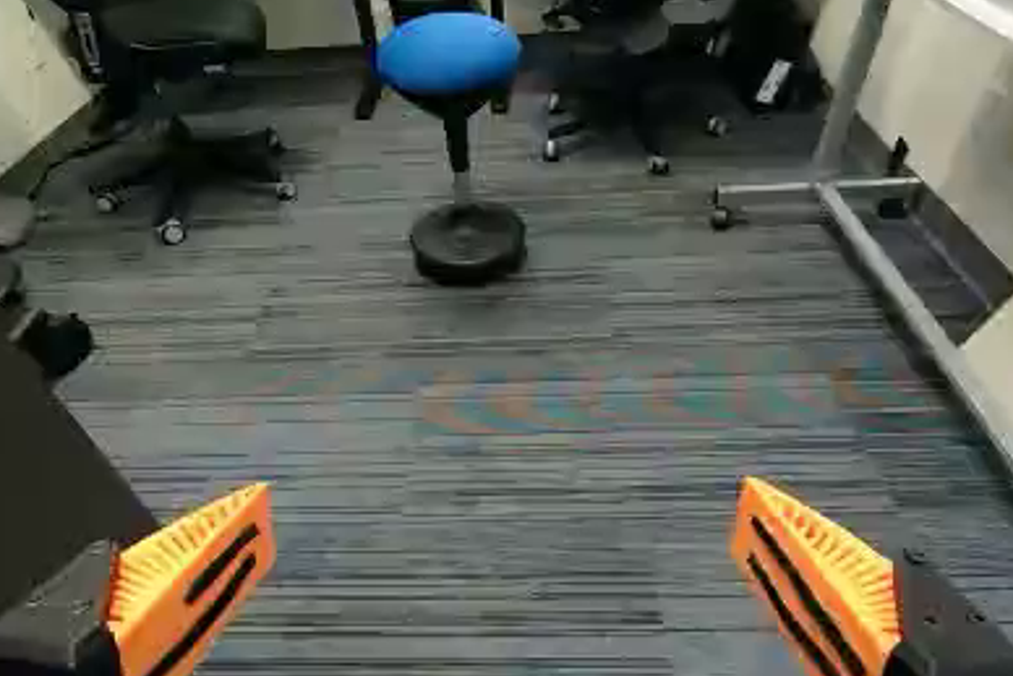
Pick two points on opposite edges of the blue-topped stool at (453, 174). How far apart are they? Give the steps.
Physical size: about 61.3 cm
Opposite edges: (449, 13), (456, 282)
Size in pixels = sqrt((456 - 449)^2 + (282 - 13)^2) = 269 px
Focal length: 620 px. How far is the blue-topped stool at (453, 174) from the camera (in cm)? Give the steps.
Depth = focal length * physical size / size in pixels = 620 * 61.3 / 269 = 141.3 cm
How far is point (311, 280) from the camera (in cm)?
173.6
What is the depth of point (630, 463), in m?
1.236
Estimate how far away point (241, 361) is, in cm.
151.6
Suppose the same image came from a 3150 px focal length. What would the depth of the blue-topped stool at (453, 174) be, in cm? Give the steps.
Depth = focal length * physical size / size in pixels = 3150 * 61.3 / 269 = 717.8 cm
